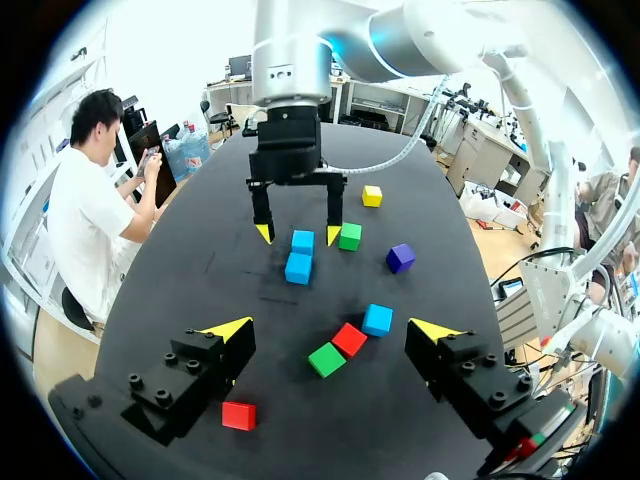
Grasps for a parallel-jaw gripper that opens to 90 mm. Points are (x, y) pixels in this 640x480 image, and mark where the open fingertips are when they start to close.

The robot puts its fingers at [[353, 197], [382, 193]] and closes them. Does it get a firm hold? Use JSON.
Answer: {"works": true}

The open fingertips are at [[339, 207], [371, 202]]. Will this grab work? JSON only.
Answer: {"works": false, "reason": "finger_hits_object"}

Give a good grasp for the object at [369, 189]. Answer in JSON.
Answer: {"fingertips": [[357, 198], [382, 200]]}

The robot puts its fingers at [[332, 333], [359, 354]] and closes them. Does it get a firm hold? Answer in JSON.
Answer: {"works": true}

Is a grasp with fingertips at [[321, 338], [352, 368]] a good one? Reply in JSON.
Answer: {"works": true}

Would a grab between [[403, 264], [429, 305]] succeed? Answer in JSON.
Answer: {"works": false, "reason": "finger_hits_object"}

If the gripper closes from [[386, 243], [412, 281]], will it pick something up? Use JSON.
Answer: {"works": true}

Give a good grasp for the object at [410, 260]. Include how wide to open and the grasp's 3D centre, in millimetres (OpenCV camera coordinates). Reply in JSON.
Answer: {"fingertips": [[379, 261], [415, 262]], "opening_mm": 63, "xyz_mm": [108, 28, 320]}

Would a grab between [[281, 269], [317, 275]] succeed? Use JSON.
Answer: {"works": true}

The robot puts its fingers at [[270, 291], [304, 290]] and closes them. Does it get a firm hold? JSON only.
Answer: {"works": false, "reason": "slips"}

